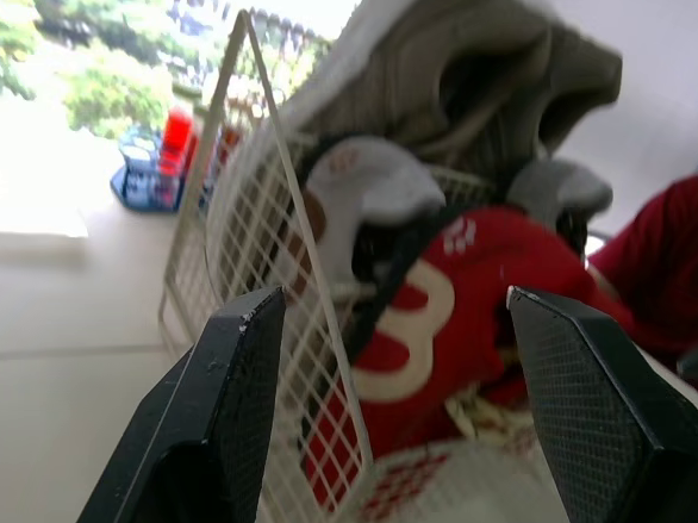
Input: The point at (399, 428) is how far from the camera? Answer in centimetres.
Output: 19.1 centimetres from the camera.
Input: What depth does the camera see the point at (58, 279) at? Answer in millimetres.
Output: Roughly 340 millimetres.
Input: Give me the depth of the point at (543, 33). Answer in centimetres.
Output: Roughly 25.2 centimetres from the viewpoint.
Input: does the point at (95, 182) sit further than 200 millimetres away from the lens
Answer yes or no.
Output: yes
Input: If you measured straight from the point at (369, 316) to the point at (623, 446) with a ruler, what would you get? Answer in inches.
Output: Close to 5.4 inches.
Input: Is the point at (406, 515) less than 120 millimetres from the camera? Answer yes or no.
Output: no
